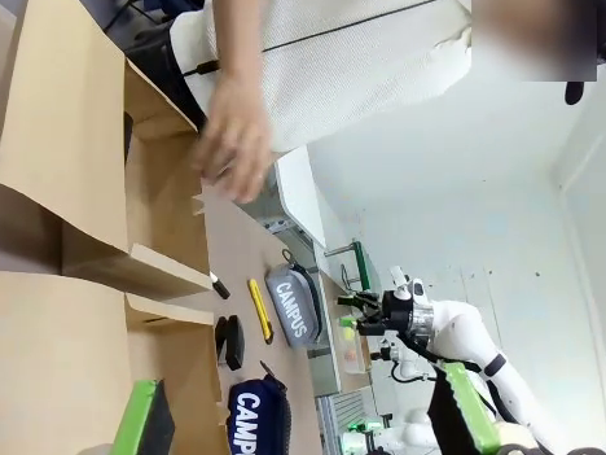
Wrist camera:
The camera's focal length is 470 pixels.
depth to the point at <376, 432> = 2396 millimeters
camera-to-point at <106, 359> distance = 338 millimeters
closer to viewer the point at <30, 236> vs the point at <235, 419> = the point at <30, 236>
the point at <181, 402> z distance from camera = 542 millimeters
